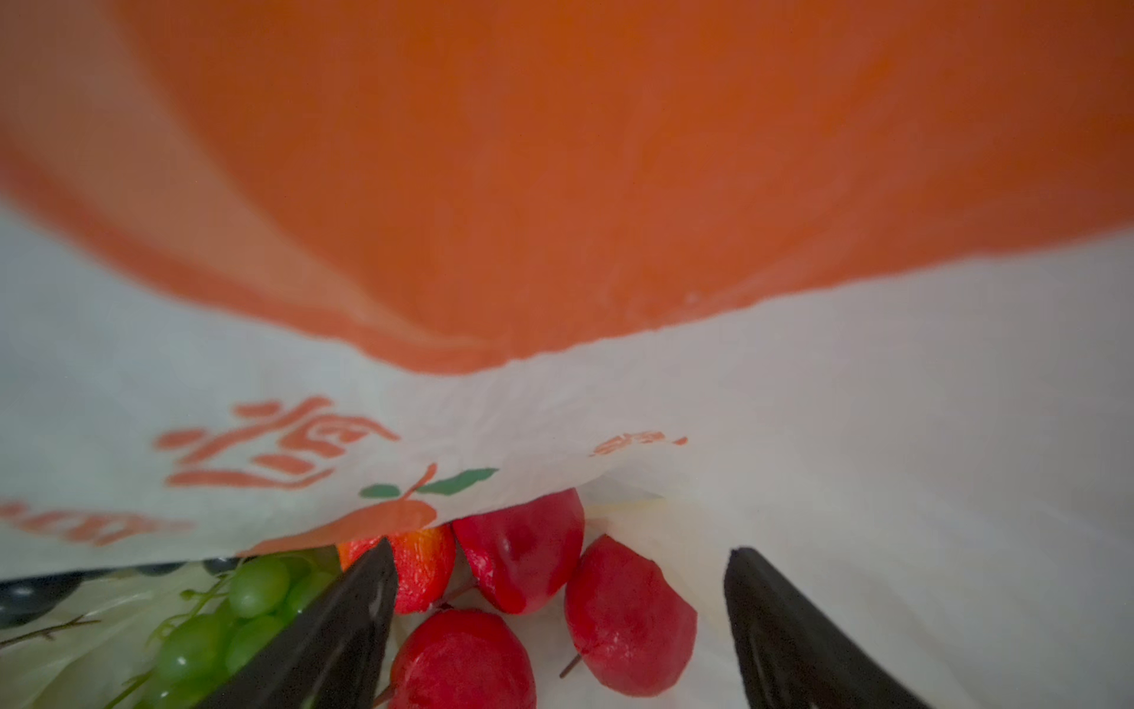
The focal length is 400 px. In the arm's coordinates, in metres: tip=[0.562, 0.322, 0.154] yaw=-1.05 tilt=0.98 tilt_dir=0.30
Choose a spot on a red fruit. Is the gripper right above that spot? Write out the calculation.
Red fruit: at (632, 624)
Going straight down, the gripper lands at: (501, 570)
Gap right in the image ≈ 0.065 m
Gap up in the image ≈ -0.020 m
Image right, in the arm's axes = (cos(yaw), sin(yaw)) = (cos(-1.05), sin(-1.05)) = (0.498, -0.867)
Image up, in the arm's axes = (-sin(yaw), cos(yaw)) = (0.867, 0.498)
Move = gap right × image right + gap up × image up = 0.065 × (0.498, -0.867) + (-0.020) × (0.867, 0.498) = (0.015, -0.066) m
New position = tip + move = (0.562, 0.322) + (0.015, -0.066) = (0.577, 0.256) m
Distance to move = √(0.015² + (-0.066)²) = 0.068 m
Lined up (within 0.02 m)? 0.068 ≥ 0.02, so no
